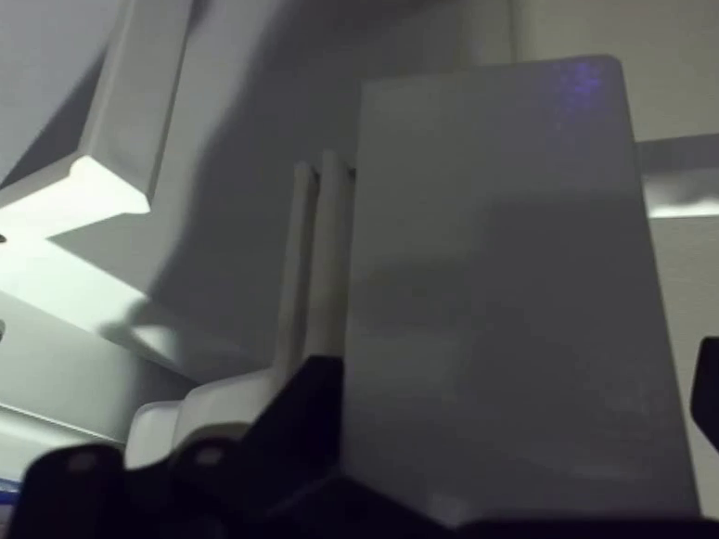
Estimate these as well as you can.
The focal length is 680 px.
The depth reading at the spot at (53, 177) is two hundred fifty-seven millimetres.
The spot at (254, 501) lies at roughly one hundred eight millimetres from the camera.
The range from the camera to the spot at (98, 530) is ninety-one millimetres.
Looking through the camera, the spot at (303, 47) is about five hundred fifty-seven millimetres away.
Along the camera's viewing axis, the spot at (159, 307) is three hundred fifty-two millimetres out.
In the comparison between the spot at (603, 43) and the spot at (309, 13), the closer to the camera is the spot at (309, 13).
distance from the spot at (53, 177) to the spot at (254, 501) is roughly one hundred ninety millimetres
